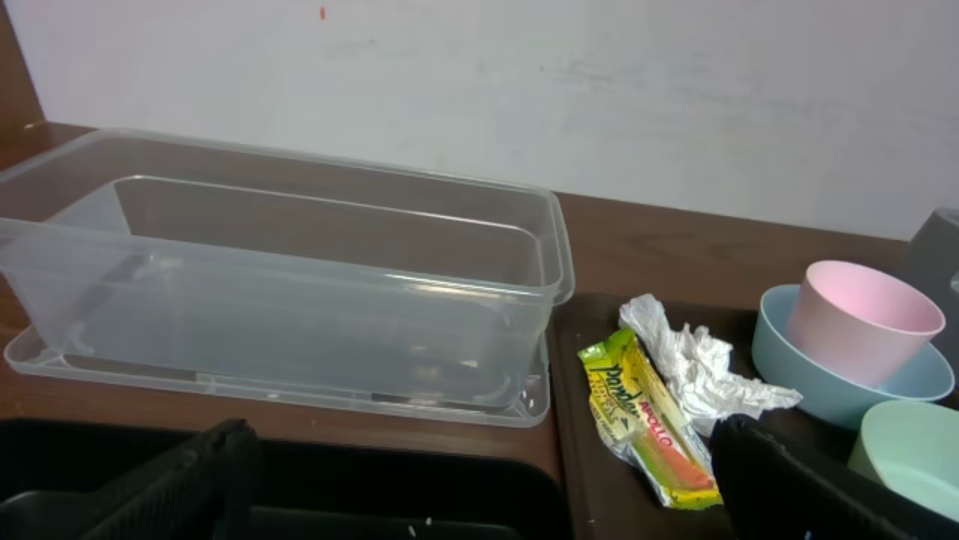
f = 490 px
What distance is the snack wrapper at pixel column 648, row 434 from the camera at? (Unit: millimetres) Approximately 298 mm.
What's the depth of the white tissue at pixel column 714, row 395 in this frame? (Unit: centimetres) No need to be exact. Approximately 32 cm.
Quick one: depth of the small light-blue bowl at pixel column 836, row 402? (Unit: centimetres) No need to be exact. Approximately 31 cm.
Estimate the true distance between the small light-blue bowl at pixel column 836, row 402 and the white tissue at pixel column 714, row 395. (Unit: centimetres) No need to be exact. Approximately 8 cm.
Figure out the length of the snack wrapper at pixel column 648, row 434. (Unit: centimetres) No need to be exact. Approximately 12 cm.
